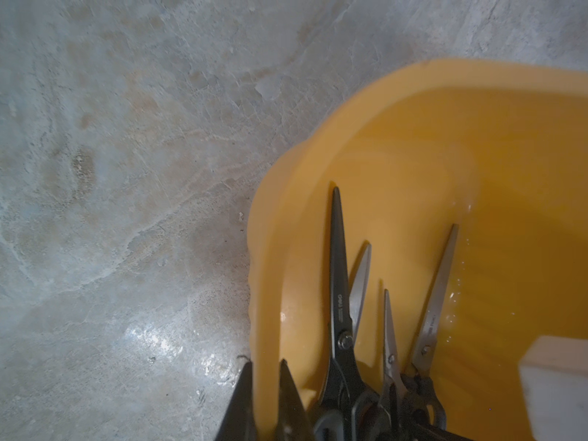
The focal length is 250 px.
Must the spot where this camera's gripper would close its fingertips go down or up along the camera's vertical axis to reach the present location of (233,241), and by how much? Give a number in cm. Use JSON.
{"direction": "up", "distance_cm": 4.1}

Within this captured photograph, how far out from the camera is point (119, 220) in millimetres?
132

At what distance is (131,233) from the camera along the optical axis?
0.134 metres

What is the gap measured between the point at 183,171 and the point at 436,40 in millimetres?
190

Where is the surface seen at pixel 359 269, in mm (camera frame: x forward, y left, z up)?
(159, -40, -29)

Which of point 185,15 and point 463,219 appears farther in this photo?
point 463,219

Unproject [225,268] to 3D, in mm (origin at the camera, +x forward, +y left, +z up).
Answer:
(149, 43, -28)

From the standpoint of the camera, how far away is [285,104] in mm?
156

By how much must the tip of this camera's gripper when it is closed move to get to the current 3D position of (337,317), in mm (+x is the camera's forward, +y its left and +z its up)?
(56, -34, -1)

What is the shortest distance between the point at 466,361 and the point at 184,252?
8.00 inches

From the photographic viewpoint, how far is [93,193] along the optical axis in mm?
127

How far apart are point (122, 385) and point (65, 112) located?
0.488 ft

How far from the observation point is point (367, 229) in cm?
16.1

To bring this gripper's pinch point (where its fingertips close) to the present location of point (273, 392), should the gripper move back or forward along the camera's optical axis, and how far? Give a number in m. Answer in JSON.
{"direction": "back", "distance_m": 0.026}

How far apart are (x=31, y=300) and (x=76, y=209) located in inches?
2.09

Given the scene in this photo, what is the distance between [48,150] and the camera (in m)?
0.121

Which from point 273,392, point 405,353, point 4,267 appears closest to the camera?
point 273,392

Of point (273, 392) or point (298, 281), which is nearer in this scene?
point (273, 392)

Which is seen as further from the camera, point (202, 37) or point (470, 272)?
point (470, 272)

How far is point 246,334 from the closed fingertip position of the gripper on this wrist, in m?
0.067

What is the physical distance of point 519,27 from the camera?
0.663 feet

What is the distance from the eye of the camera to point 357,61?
0.168m

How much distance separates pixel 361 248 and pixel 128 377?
160 millimetres

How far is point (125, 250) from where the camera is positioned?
0.437 ft

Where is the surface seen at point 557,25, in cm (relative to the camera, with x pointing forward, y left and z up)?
(21.2, -19.7, 13.8)

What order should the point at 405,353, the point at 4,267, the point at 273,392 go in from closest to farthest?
the point at 273,392 < the point at 4,267 < the point at 405,353

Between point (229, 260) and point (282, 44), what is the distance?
129 millimetres
